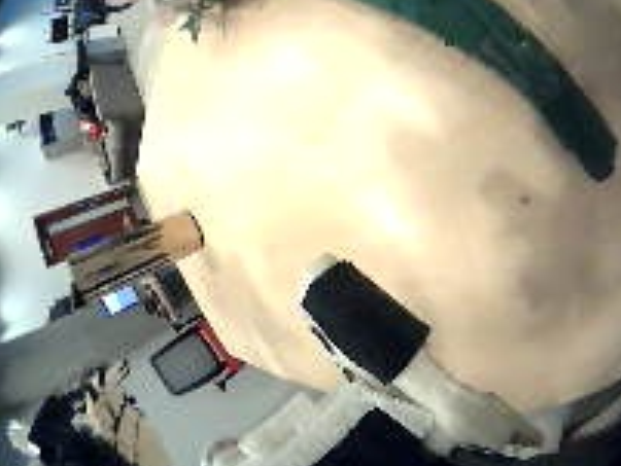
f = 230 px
**Tell me which of pixel (x=397, y=131) and pixel (x=186, y=199) sits nearer to the lens.**
pixel (x=397, y=131)

**Could you tell me how far apart pixel (x=378, y=174) and pixel (x=369, y=97) really are? Roughly is fine.**
67 mm

**Say the depth of pixel (x=97, y=350). Roughly is fine.**
1614 mm

**I want to know how far pixel (x=378, y=174) is from the camera. Roughly is fine.**
199 mm

**Can you tell how far pixel (x=254, y=57) is from the camera? Roughly is fine.**
211 mm

**What's the depth of pixel (x=298, y=10) in this frame? Roughly is fine.**
159 mm

**How far off is pixel (x=369, y=97) from whoever took this picture? Roughly is fine.**
171 mm

**Judging from the image, how far is pixel (x=97, y=350) from pixel (x=254, y=57)? Roughly is fine.**
2821 mm

